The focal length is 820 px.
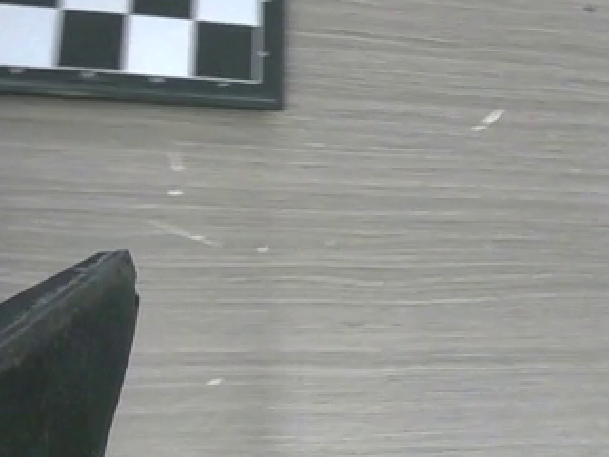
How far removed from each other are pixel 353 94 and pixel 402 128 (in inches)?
1.39

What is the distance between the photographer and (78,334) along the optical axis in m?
0.127

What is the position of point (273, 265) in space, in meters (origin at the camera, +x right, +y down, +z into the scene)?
(-0.016, 0.019, 0.445)

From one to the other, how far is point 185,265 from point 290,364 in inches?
2.94

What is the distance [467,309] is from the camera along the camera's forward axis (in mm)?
453

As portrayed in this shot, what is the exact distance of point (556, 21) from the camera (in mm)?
516

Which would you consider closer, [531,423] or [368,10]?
[531,423]

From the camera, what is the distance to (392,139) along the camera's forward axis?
47.5cm

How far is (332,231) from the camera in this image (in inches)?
17.91

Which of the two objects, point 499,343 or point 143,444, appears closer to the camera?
point 143,444

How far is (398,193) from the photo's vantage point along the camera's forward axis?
0.467 m

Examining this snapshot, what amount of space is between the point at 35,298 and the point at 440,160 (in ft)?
1.229

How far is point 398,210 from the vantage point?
1.521 ft

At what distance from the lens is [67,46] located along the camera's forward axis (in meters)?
0.442

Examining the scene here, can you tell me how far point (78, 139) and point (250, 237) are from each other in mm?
105

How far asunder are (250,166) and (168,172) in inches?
1.73

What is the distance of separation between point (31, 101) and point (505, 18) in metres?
0.288

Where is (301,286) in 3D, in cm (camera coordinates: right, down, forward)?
(0.0, 3.0, 44.4)

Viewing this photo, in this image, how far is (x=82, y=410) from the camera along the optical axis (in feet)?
0.424

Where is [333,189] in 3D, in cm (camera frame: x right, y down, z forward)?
(1.7, -2.2, 46.2)

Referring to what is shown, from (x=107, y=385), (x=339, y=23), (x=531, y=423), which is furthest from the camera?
(x=339, y=23)

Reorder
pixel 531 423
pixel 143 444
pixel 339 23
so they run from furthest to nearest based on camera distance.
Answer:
pixel 339 23
pixel 531 423
pixel 143 444

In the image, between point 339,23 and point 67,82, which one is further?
point 339,23
